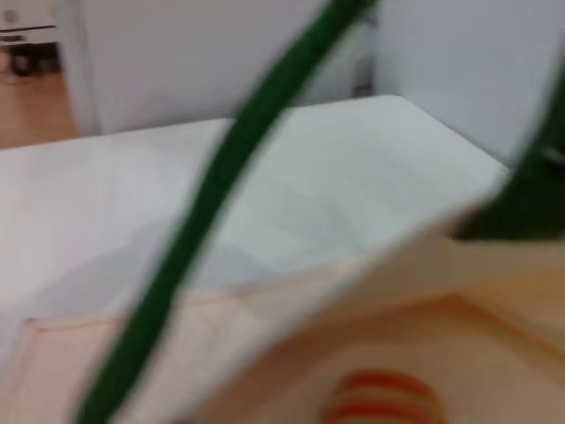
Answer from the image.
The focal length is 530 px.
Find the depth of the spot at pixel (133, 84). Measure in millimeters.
Roughly 664 mm from the viewpoint.
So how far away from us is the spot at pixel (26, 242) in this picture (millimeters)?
Roughly 465 mm from the viewpoint.
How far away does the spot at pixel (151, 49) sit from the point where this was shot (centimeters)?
The camera is 65.2 cm from the spot at pixel (151, 49).
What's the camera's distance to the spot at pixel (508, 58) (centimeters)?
The camera is 57.6 cm from the spot at pixel (508, 58).
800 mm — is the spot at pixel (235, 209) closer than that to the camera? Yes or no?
Yes
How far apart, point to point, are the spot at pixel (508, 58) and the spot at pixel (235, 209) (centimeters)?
I get 33.5 cm.
